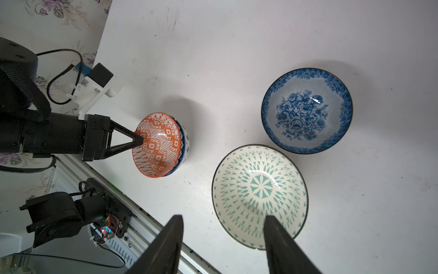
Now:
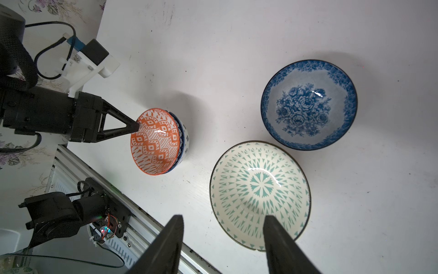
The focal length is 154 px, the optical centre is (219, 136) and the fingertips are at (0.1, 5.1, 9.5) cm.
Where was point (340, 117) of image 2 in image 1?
[337, 123]
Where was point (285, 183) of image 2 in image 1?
[284, 185]
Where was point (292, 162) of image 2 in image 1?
[291, 165]
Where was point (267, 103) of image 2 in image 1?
[268, 108]
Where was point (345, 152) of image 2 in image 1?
[341, 155]
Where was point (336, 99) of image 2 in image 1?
[332, 106]
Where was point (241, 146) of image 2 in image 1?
[242, 149]
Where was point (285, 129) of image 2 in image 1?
[285, 133]
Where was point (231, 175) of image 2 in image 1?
[232, 177]
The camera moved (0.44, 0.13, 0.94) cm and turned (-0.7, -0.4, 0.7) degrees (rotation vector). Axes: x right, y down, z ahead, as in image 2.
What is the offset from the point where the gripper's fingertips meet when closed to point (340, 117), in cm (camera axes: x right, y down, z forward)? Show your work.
Same point in image 1: (337, 123)
Lens distortion: small
Corrected for the turn = (337, 123) rotated by (0.7, 0.4, -0.7) degrees = (339, 120)
Parallax in y = 120 - 117 = 3 px, too small to triangulate
Depth by eye ≈ 20.8 cm
Right of the camera ≈ 16.4 cm
Down from the camera ≈ -2.3 cm
From the fingertips = (right, down, depth) - fingertips = (16.4, -2.3, 20.8) - (0.1, 5.1, 9.5) = (16.3, -7.4, 11.3) cm
Between the fingers? no
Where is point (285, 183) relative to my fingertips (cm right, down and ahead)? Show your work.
Same point in image 1: (284, 185)
Lens distortion: small
Corrected for the turn = (284, 185) rotated by (0.7, 0.4, -0.7) degrees = (286, 182)
Parallax in x = 286 - 285 = 1 px, too small to triangulate
Depth by eye ≈ 20.5 cm
Right of the camera ≈ 8.8 cm
Down from the camera ≈ 5.9 cm
From the fingertips = (right, down, depth) - fingertips = (8.8, 5.9, 20.5) - (0.1, 5.1, 9.5) = (8.7, 0.8, 11.0) cm
Between the fingers? no
